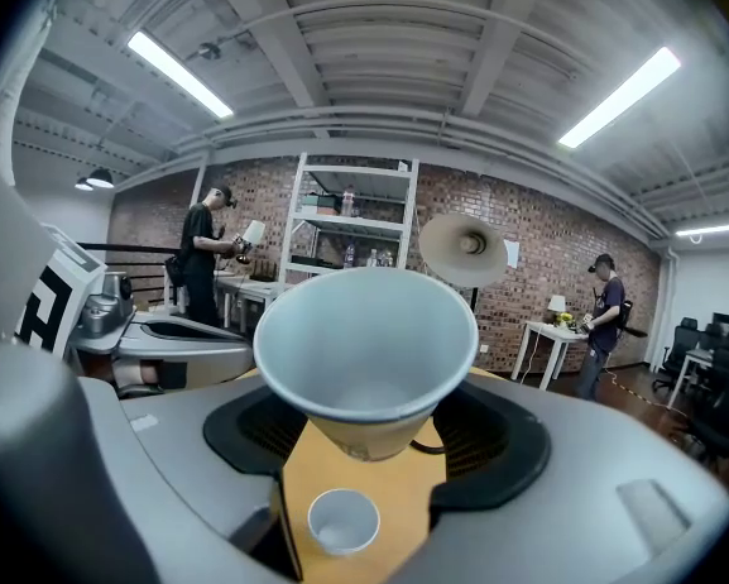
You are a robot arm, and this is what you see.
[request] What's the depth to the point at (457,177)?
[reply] ~68.1 in
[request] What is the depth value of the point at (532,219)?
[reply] ~65.0 in
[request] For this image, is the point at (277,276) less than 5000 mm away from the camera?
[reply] Yes
